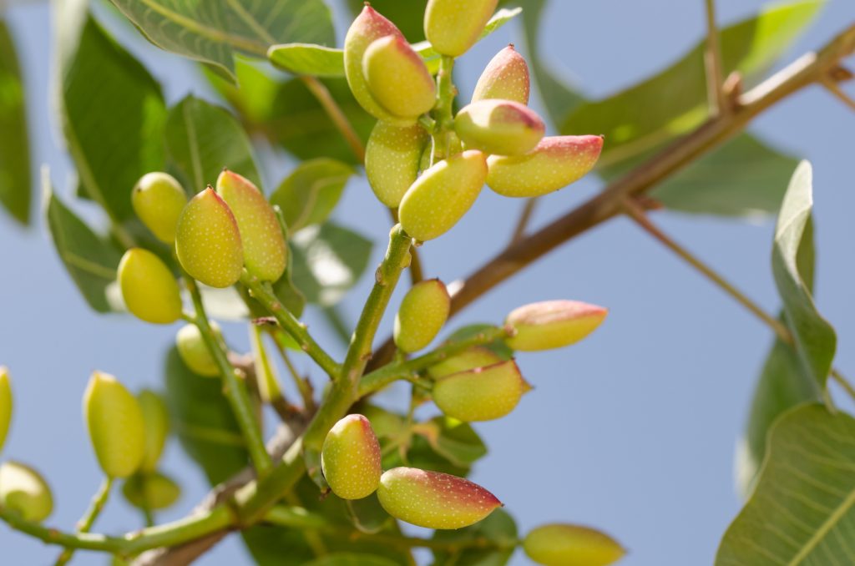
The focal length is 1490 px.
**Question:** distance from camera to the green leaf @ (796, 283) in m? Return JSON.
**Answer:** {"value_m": 0.309}

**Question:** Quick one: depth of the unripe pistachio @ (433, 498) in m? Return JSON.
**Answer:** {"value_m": 0.257}

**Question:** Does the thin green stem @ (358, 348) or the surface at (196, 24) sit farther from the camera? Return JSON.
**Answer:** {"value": "surface at (196, 24)"}

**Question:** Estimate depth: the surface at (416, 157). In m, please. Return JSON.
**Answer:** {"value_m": 0.266}

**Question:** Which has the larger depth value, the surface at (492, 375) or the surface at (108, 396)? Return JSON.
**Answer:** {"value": "surface at (108, 396)"}

